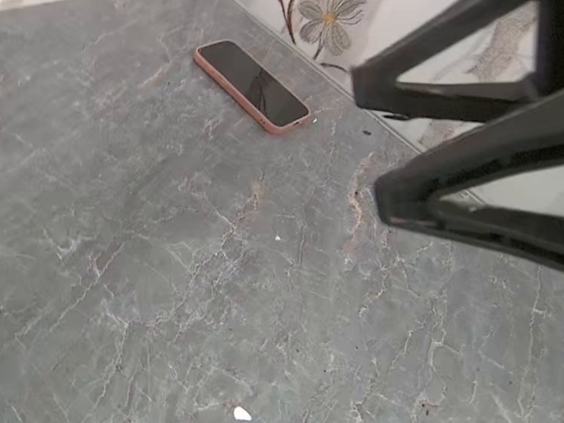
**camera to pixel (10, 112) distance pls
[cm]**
approx. 43.5 centimetres

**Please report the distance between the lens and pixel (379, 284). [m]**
approx. 0.517 metres

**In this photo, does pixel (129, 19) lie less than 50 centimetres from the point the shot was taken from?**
no

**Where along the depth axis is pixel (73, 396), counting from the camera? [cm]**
approx. 32.1 centimetres

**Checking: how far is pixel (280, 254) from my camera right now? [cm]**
approx. 48.3 centimetres

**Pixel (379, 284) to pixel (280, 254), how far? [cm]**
approx. 9.6 centimetres

